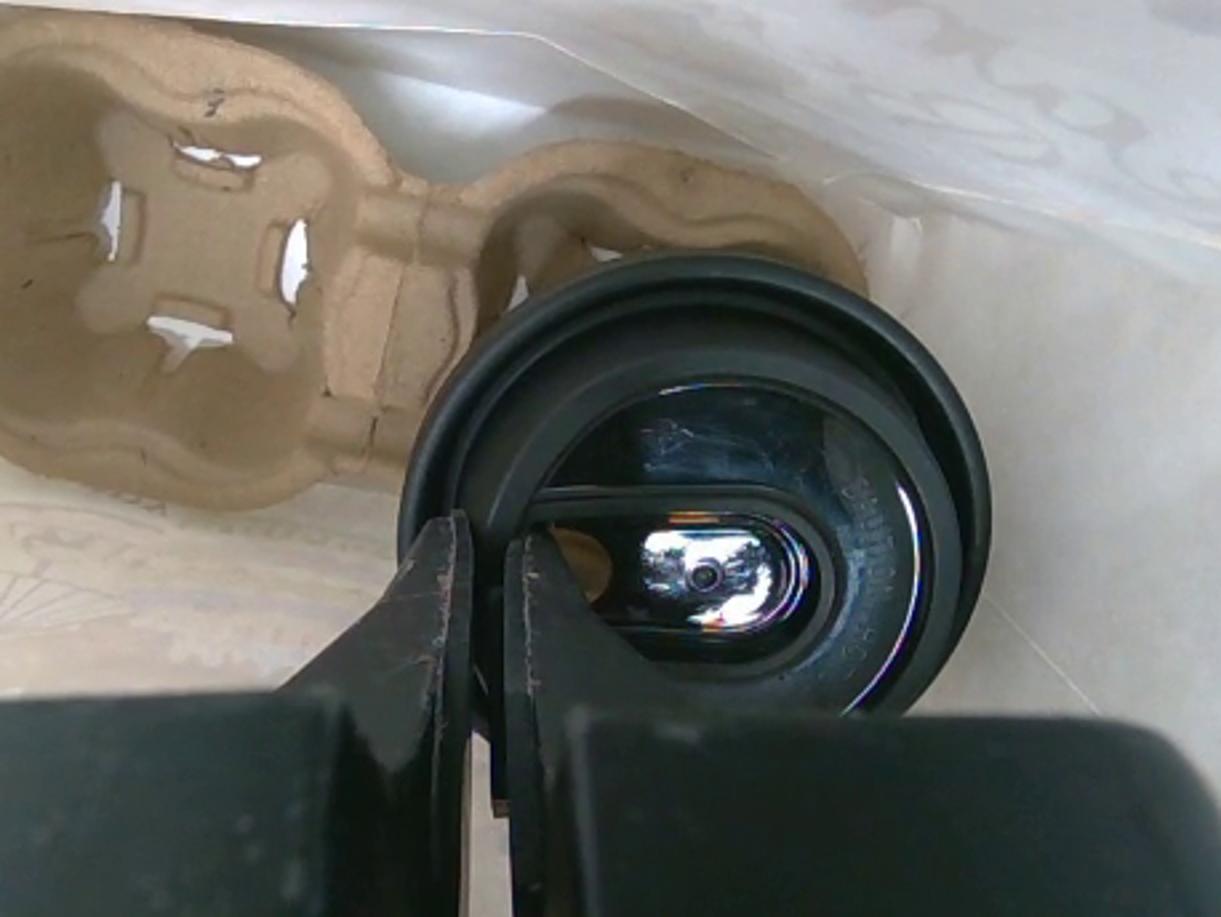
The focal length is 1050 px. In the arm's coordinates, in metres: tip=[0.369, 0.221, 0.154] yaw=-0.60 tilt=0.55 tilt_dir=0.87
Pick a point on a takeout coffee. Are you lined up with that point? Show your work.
Takeout coffee: pixel (779, 406)
Where the gripper would land: (474, 321)
Offset right in the image ~ 0.040 m
Offset up in the image ~ 0.019 m (as if seen from straight overhead; perspective puts the point's pixel below the landing spot)
Image right, in the arm's axes = (cos(yaw), sin(yaw)) = (cos(-0.60), sin(-0.60)) = (0.825, -0.565)
Image up, in the arm's axes = (-sin(yaw), cos(yaw)) = (0.565, 0.825)
Move = offset right * image right + offset up * image up = 0.040 * (0.825, -0.565) + 0.019 * (0.565, 0.825) = (0.044, -0.007) m
Target = tip + move = (0.369, 0.221) + (0.044, -0.007) = (0.413, 0.214) m
Distance to move = sqrt(0.044**2 + (-0.007)**2) = 0.045 m
Lined up (within 0.02 m)? 0.045 >= 0.02, so no
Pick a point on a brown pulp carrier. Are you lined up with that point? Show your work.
Brown pulp carrier: pixel (166, 286)
Where the gripper would land: (474, 321)
Offset right in the image ~ -0.080 m
Offset up in the image ~ 0.008 m
Image right, in the arm's axes = (cos(yaw), sin(yaw)) = (cos(-0.60), sin(-0.60)) = (0.825, -0.565)
Image up, in the arm's axes = (-sin(yaw), cos(yaw)) = (0.565, 0.825)
Move = offset right * image right + offset up * image up = -0.080 * (0.825, -0.565) + 0.008 * (0.565, 0.825) = (-0.061, 0.052) m
Target = tip + move = (0.369, 0.221) + (-0.061, 0.052) = (0.308, 0.273) m
Distance to move = sqrt((-0.061)**2 + 0.052**2) = 0.080 m
Lined up (within 0.02 m)? 0.080 >= 0.02, so no
